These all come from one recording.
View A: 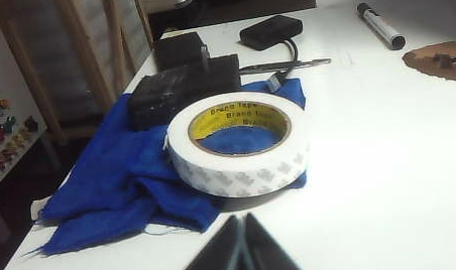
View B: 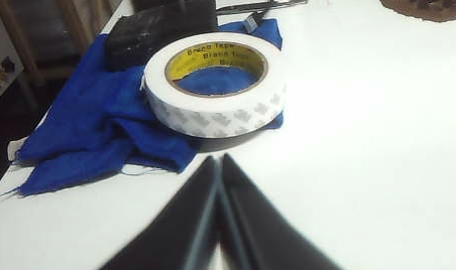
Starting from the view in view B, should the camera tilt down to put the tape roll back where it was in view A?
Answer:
no
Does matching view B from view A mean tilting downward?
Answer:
yes
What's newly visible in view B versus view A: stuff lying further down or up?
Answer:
down
